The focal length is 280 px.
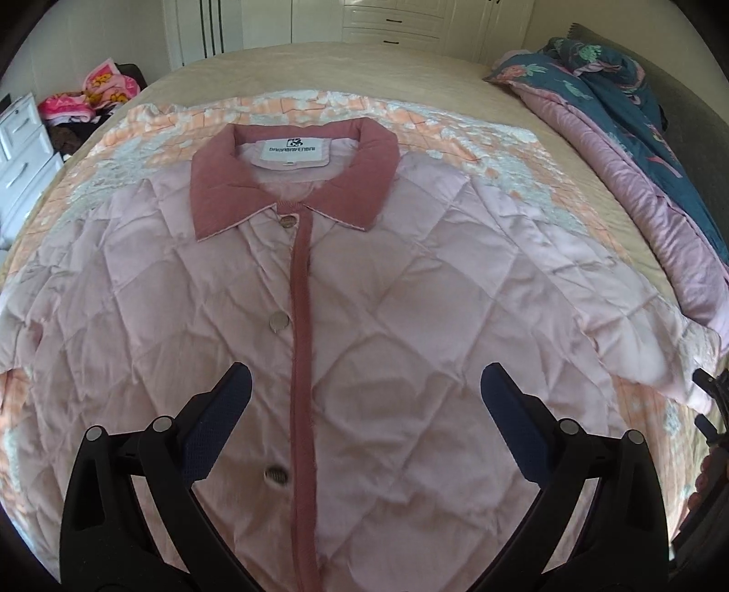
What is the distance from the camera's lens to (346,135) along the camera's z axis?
307mm

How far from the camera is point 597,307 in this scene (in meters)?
0.185

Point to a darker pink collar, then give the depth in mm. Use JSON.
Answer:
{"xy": [351, 184], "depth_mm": 245}

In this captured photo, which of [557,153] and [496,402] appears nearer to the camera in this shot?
[496,402]

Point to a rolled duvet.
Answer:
[638, 150]

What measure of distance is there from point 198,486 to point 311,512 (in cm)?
6.8

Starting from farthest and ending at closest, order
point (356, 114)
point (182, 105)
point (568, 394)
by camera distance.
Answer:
point (182, 105)
point (356, 114)
point (568, 394)

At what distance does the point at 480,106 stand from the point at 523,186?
39.7cm

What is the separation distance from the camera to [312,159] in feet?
0.917

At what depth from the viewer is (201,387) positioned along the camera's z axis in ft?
0.488

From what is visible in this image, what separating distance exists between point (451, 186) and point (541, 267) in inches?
4.81

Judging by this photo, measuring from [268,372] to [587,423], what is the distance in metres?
0.229

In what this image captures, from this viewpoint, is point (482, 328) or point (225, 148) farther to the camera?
point (225, 148)

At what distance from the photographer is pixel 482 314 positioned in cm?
19.3

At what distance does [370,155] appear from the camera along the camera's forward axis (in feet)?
0.867

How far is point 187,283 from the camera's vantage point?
18.8 centimetres

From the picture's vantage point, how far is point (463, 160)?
0.355 meters

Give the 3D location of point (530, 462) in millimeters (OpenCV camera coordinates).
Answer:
(49, 51, 60)

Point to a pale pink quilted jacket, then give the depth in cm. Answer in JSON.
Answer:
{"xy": [387, 296], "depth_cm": 19.9}

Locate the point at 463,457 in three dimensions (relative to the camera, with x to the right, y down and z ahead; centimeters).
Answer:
(5.9, 10.0, 13.9)
